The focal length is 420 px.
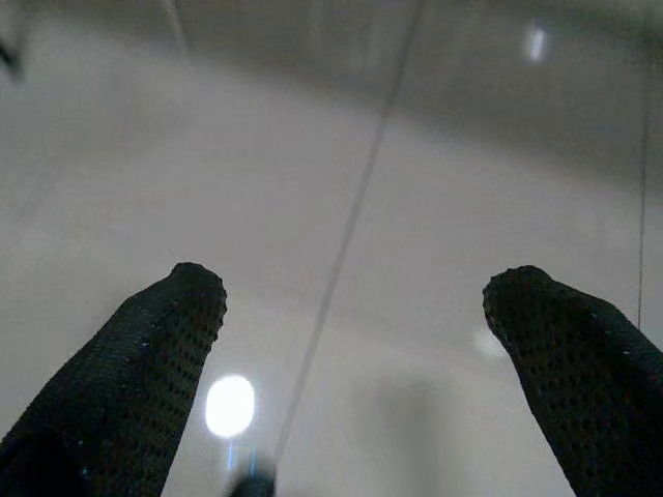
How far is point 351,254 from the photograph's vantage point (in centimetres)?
71.6

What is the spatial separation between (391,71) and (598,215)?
511mm

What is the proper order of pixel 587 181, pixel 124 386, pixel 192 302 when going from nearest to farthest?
pixel 124 386 → pixel 192 302 → pixel 587 181

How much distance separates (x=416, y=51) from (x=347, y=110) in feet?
0.66

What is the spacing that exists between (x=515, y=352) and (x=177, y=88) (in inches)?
36.27

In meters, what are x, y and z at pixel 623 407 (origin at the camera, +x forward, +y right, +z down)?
(0.061, 0.044, 0.024)

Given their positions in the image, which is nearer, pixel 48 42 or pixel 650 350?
pixel 650 350

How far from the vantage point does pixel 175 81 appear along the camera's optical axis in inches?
34.18

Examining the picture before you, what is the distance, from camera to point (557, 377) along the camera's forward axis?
7.6cm

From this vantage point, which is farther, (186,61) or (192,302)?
(186,61)

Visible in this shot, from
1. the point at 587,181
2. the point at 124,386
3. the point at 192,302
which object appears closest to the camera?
the point at 124,386

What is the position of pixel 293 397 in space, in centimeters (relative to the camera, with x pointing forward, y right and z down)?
(61.9, -5.5, 23.0)

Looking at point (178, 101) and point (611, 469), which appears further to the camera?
point (178, 101)

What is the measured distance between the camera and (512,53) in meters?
0.87

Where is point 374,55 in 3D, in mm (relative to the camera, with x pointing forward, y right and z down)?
(873, 93, -396)

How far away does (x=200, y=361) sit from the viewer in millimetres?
88

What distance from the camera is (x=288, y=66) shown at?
87.1 centimetres

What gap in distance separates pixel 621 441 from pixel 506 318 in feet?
0.12

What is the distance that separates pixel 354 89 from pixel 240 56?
0.25 meters

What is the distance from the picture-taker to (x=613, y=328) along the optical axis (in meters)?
0.07

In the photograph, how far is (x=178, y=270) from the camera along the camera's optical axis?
94 mm

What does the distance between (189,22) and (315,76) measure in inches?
12.17

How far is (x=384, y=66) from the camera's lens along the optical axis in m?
0.87
